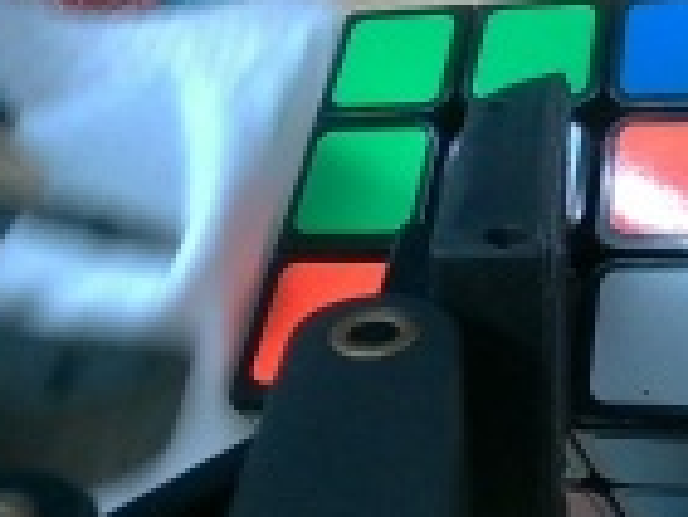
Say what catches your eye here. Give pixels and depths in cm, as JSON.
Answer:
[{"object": "puzzle cube", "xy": [675, 187], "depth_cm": 9.2}]

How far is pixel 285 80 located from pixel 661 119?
46 millimetres

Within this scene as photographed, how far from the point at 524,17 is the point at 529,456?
0.183 feet

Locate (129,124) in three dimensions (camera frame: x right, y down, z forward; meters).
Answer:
(-0.025, -0.016, 0.134)

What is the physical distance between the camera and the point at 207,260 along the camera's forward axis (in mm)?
102

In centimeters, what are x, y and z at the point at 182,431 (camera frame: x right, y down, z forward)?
(-1.3, 1.4, 9.8)

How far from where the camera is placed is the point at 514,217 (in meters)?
0.075

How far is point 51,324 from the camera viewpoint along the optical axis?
0.363 ft

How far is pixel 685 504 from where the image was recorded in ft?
0.328

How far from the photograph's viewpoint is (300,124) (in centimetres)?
12.2

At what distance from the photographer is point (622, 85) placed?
0.328ft

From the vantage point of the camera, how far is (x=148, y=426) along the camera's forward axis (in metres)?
0.101

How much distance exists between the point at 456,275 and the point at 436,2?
0.506ft

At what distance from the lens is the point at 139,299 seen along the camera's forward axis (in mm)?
114
